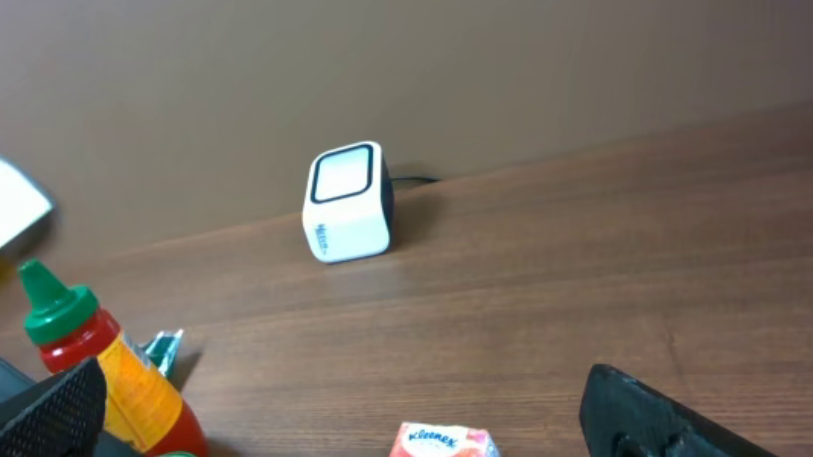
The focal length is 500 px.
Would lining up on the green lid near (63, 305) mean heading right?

No

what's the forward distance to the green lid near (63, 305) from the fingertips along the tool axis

162 mm ahead.

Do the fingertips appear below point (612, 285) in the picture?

Yes.

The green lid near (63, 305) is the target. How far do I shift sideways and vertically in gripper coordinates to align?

Go 164 mm left and 100 mm down.

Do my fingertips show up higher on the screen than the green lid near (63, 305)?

No.

